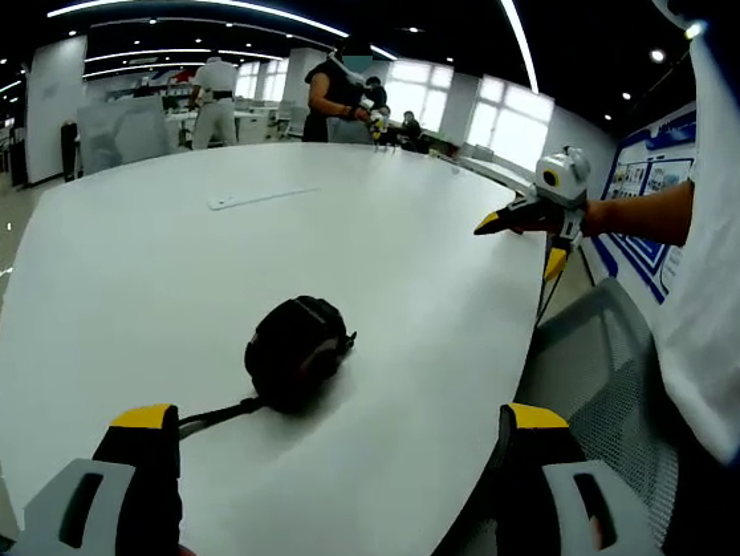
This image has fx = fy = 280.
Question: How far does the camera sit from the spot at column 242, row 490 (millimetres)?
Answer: 144 millimetres

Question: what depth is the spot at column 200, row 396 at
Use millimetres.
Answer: 195 millimetres

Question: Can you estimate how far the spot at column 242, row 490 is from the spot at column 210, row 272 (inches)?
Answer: 10.8 inches

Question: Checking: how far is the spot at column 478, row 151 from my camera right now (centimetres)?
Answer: 496.3 centimetres

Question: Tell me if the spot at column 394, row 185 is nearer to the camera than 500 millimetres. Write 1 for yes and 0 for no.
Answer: 0

